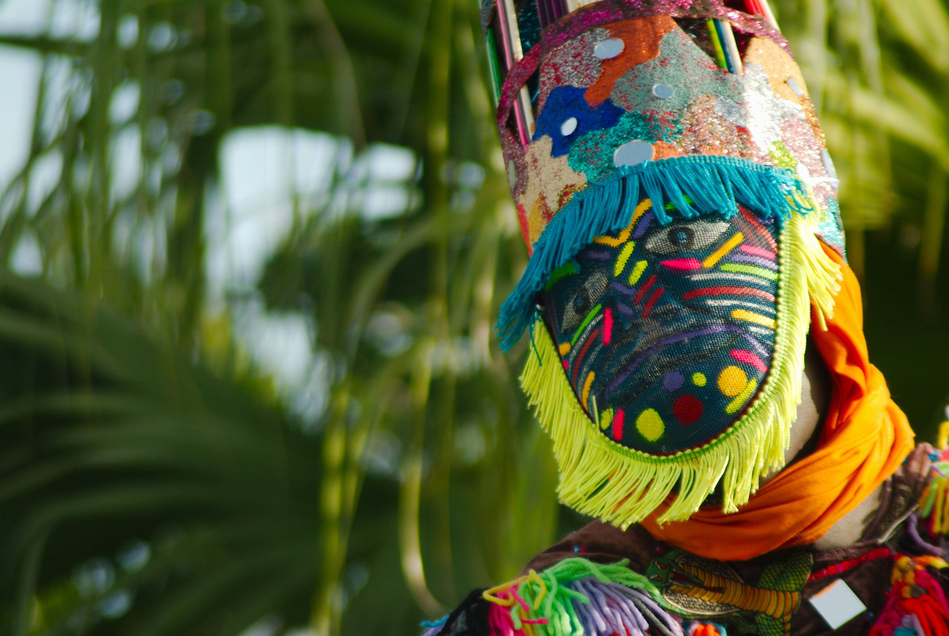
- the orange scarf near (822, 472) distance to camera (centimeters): 93.1
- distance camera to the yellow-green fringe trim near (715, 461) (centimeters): 91.4
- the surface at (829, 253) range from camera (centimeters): 97.7
